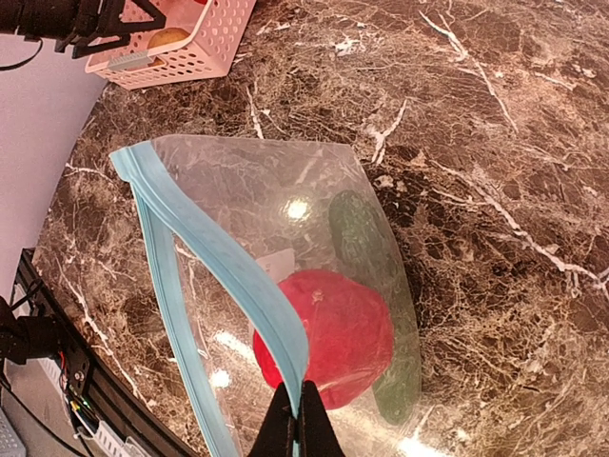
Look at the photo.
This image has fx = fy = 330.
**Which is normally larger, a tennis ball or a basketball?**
A basketball

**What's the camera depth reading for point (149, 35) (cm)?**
about 42.4 cm

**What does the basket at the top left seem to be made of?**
Plastic

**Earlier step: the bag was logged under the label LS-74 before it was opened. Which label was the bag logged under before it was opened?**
LS-74

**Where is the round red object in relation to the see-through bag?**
The round red object is inside the see-through bag.

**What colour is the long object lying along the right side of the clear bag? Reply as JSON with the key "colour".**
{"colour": "green"}

